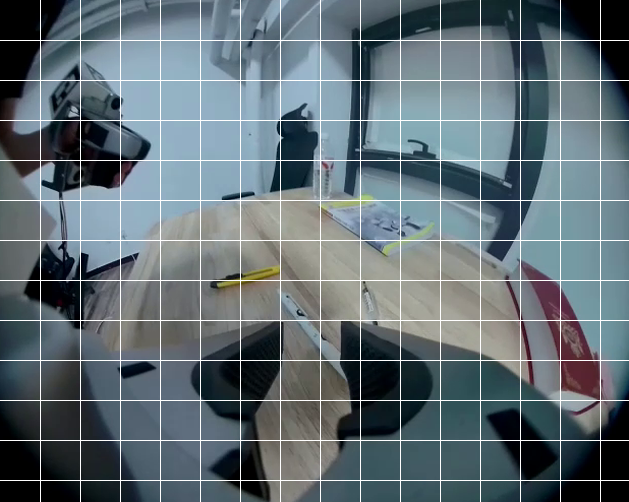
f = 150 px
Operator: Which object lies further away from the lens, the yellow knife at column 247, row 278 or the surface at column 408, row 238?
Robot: surface at column 408, row 238
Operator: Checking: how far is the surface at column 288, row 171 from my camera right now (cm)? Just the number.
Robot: 87.5
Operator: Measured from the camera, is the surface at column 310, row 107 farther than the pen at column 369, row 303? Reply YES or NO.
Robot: YES
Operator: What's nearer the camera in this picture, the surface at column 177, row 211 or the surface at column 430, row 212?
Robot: surface at column 430, row 212
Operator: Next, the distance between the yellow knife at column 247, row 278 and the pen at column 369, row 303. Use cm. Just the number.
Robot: 16.9
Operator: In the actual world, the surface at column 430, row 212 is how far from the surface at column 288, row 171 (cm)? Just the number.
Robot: 84.3
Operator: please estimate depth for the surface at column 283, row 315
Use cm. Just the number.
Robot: 16.9
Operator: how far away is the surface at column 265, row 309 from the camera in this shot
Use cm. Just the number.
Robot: 17.4
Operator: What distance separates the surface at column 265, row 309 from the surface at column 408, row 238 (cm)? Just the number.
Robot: 29.5
